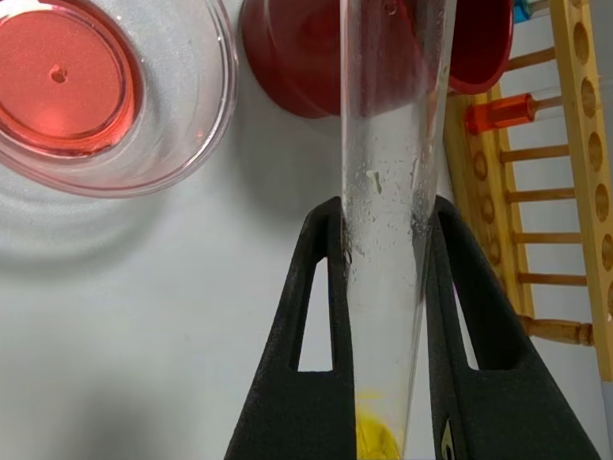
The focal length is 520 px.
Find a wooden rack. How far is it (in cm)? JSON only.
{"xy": [481, 155], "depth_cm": 34.4}
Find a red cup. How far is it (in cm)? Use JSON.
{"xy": [291, 1], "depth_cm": 19.3}
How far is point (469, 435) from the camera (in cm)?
10.4
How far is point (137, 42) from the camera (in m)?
0.19
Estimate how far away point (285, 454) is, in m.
0.10
